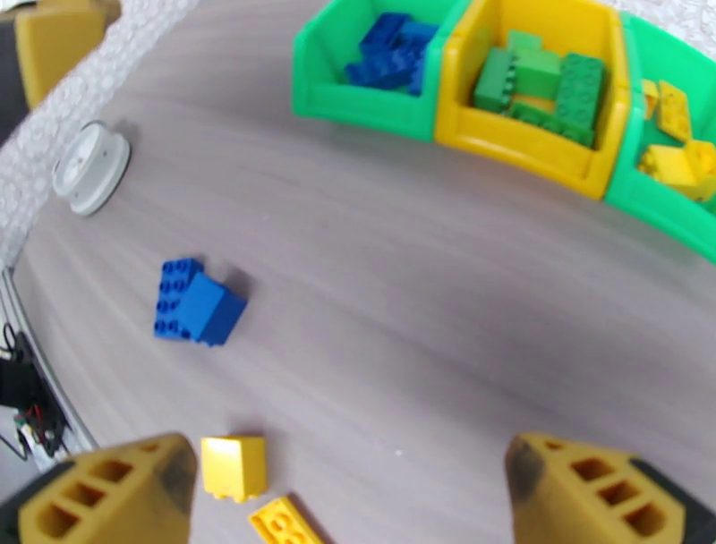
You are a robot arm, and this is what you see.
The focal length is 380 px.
Estimate how far from the lens the spot at (334,450) is. In centimetres, please.
21.7
What distance separates the spot at (309,278) from the camera, in centimetres?
26.0
Check whether the distance from the camera to the spot at (109,384) exceeds 10 cm. (yes/no)
yes
Judging by depth only, is the spot at (486,441) nearer to the viewer than the spot at (178,72)? (yes/no)
yes
